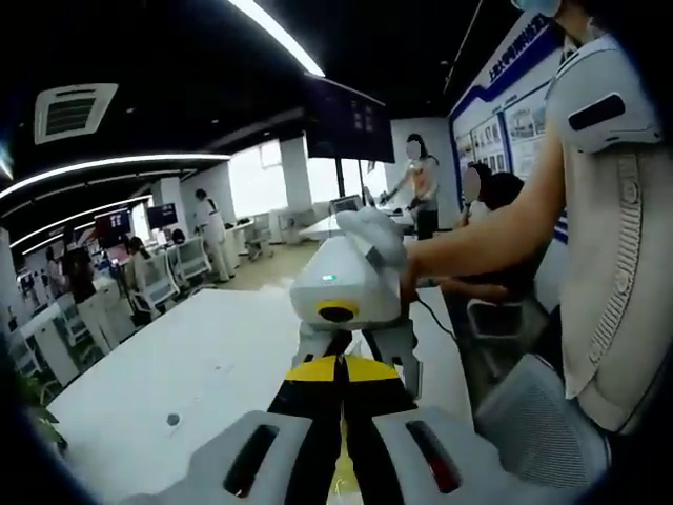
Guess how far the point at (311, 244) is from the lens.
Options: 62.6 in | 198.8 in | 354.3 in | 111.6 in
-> 198.8 in
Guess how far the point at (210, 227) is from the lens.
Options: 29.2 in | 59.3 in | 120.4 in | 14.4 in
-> 120.4 in
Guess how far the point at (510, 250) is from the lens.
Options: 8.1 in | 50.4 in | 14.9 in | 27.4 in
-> 8.1 in
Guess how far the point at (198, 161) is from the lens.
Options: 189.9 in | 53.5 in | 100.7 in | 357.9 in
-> 189.9 in
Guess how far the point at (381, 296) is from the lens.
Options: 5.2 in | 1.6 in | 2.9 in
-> 5.2 in
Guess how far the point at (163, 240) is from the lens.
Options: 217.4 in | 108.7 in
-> 108.7 in
